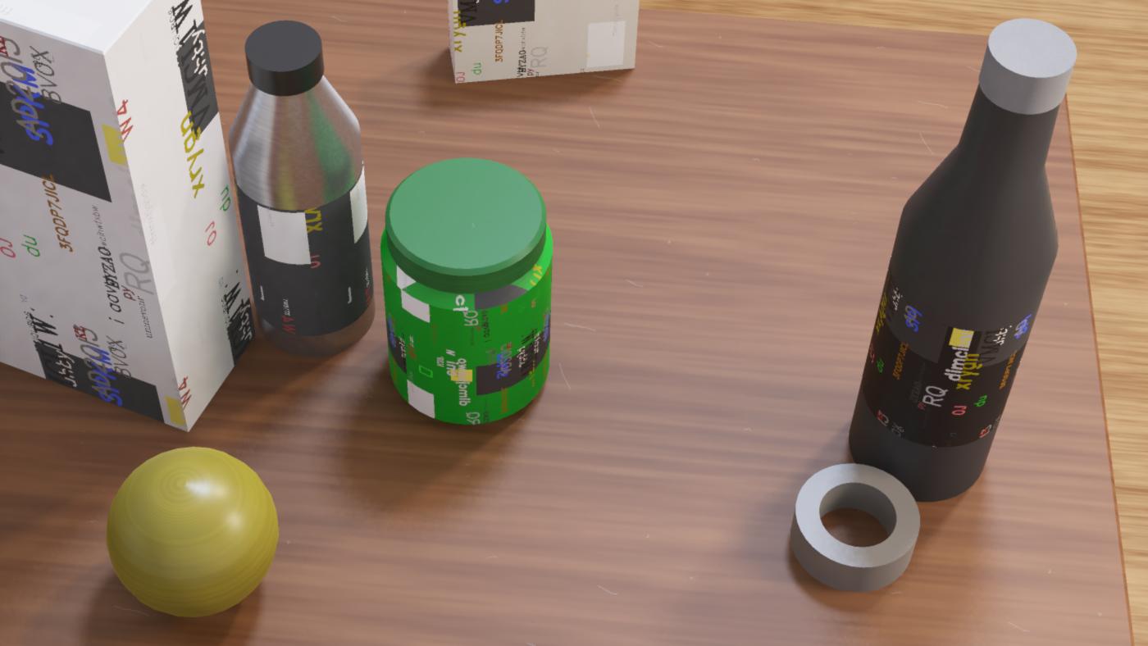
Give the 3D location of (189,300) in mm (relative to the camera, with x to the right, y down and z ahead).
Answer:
(-158, -9, 758)

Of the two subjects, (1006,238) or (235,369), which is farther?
(235,369)

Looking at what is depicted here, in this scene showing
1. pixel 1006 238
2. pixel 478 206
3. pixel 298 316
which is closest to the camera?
pixel 1006 238

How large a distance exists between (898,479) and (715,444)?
8.0 cm

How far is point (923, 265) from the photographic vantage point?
689mm

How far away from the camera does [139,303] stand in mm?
740

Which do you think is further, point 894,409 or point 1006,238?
point 894,409

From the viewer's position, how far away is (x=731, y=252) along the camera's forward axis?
877mm

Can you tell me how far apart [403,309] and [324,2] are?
0.944ft

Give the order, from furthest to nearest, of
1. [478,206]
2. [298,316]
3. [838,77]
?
1. [838,77]
2. [298,316]
3. [478,206]

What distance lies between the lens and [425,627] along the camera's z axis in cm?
74.3

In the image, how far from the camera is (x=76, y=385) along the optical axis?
810 millimetres

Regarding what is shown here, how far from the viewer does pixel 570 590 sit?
2.479 ft

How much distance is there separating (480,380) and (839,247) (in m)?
0.205

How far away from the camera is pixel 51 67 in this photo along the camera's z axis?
2.132 feet

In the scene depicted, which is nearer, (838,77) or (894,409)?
(894,409)

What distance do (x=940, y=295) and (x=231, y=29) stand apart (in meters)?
0.445

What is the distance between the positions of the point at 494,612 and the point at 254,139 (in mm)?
214

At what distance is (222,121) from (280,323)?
155 mm

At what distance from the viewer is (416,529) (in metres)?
0.772

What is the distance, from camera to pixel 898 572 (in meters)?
0.759

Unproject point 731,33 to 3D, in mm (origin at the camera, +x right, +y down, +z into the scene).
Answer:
(83, -154, 977)

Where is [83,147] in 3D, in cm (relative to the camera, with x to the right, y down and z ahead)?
(-18.0, -6.5, 67.7)
